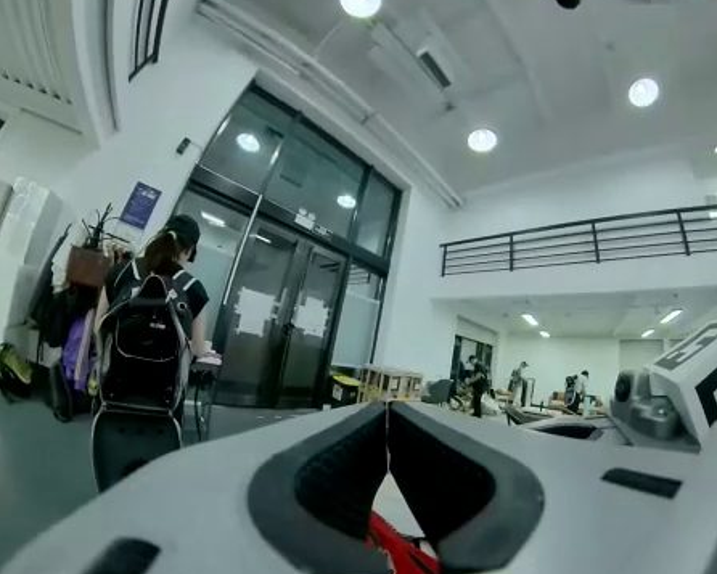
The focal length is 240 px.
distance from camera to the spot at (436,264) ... 5.09 m
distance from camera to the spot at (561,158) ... 3.49 m
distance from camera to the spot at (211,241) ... 2.75 m
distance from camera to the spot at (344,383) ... 3.50 m
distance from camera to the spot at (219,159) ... 2.78 m
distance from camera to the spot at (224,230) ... 2.85 m
